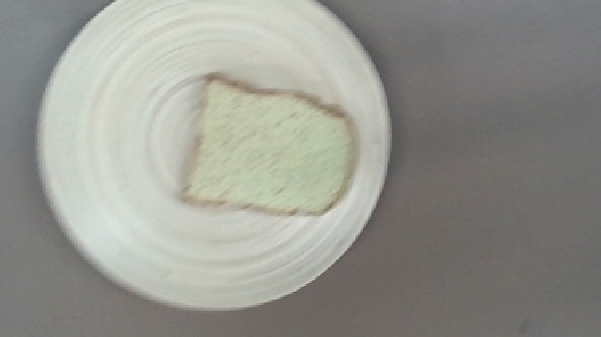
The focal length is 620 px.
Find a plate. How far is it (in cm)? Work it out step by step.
Position in the image: (120, 106)
Edge pixels: (39, 140), (389, 140)
Size in the image = 389 - 39 = 350 px
Physical size ≈ 31.6 cm
Depth = focal length * physical size / size in the image = 620 * 31.6 / 350 = 56.0 cm
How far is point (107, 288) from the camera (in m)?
0.602
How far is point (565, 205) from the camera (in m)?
0.660
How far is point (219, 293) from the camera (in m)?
0.596
